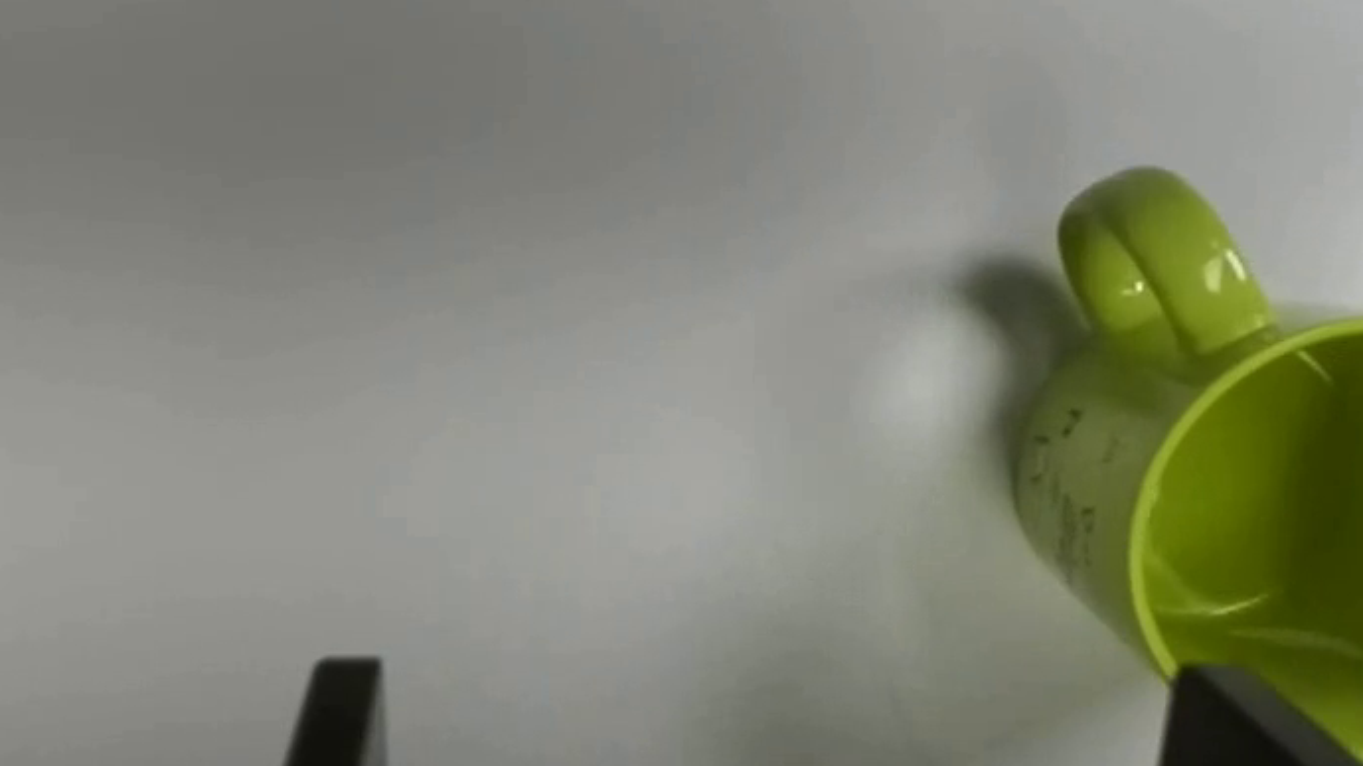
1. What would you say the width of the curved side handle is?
The width across the curved side handle works out to 1.3 in.
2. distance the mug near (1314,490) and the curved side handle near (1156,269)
A string stretched from the mug near (1314,490) to the curved side handle near (1156,269) would measure 3.4 in.
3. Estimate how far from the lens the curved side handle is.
Along the camera's viewing axis, the curved side handle is 11.1 in out.
